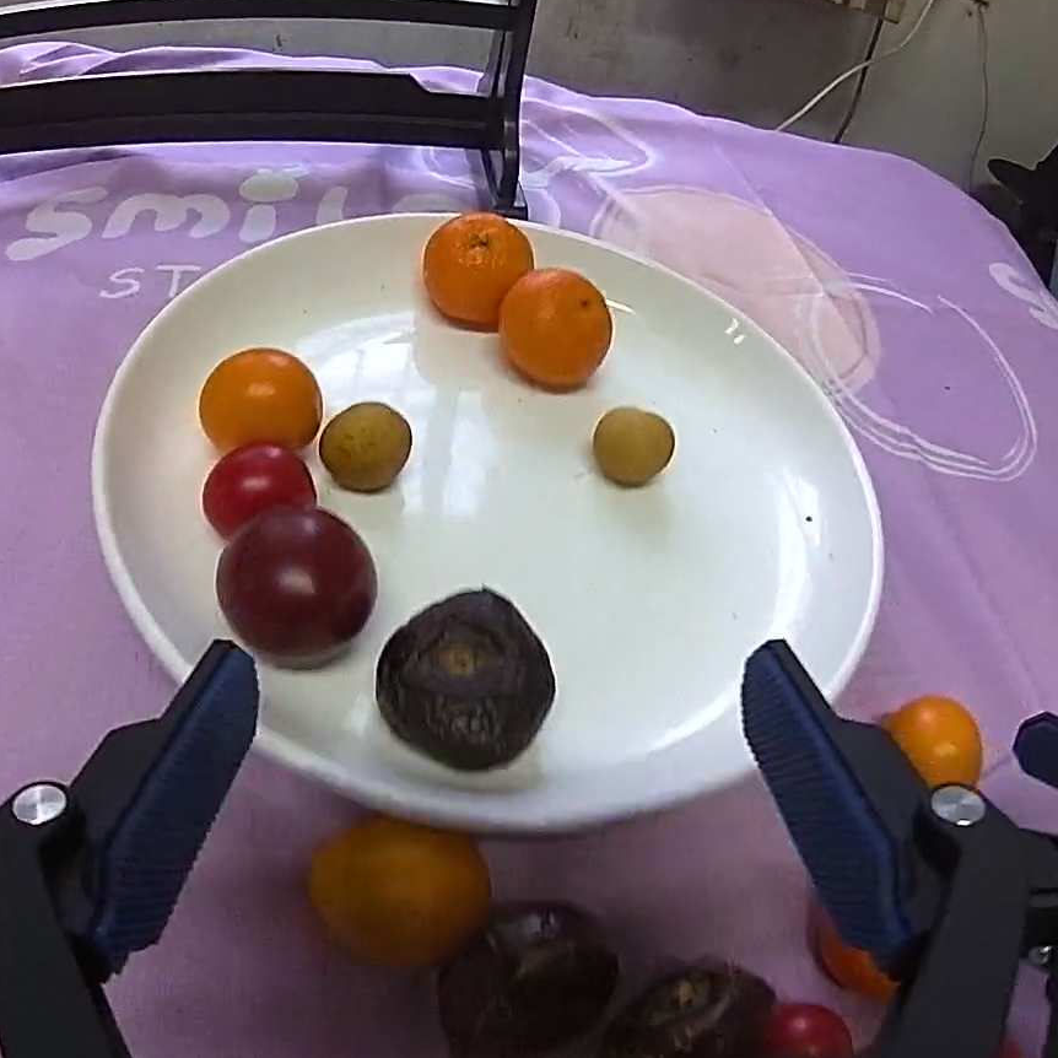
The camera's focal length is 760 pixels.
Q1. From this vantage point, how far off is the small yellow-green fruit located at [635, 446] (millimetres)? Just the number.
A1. 249

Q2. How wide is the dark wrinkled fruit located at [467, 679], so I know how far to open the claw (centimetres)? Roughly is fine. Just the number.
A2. 4

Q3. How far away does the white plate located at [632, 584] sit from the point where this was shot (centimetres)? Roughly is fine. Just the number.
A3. 23

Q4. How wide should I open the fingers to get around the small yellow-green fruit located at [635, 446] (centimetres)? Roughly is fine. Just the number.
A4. 3

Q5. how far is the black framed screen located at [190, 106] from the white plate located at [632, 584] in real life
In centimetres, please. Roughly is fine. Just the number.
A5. 32

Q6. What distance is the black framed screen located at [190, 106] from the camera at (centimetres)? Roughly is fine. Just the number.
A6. 34

